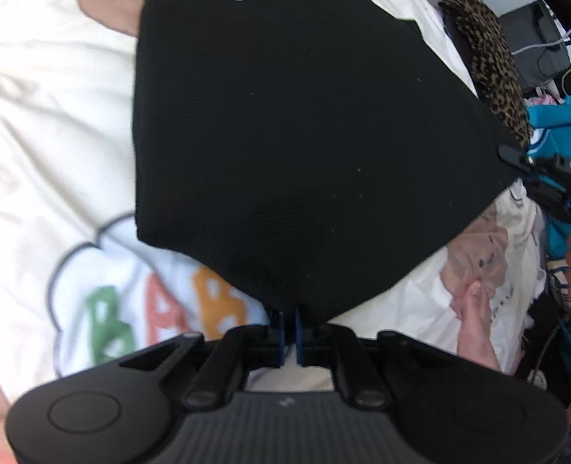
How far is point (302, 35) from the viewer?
164mm

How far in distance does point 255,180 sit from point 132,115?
83mm

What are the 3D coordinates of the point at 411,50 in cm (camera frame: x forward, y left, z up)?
(20.0, -11.3, 16.6)

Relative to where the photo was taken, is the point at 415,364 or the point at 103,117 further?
the point at 103,117

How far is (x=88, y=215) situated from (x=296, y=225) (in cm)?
11.6

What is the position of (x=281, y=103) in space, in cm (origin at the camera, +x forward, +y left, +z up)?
(15.9, 0.3, 7.8)

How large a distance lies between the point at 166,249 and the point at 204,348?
66 millimetres

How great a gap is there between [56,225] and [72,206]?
0.044ft

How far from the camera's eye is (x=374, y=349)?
0.09 meters

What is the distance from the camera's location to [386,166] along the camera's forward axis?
190 mm

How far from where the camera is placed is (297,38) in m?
0.16

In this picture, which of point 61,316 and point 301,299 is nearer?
point 61,316

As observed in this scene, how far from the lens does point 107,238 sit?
12.5 centimetres

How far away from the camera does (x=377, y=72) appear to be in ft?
0.61

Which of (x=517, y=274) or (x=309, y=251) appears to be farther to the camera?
(x=517, y=274)

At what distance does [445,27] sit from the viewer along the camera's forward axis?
35.0 cm

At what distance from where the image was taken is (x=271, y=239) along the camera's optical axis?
6.12 inches

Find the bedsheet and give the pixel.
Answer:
[44,134]

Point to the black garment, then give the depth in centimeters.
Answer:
[308,134], 16.7 centimeters
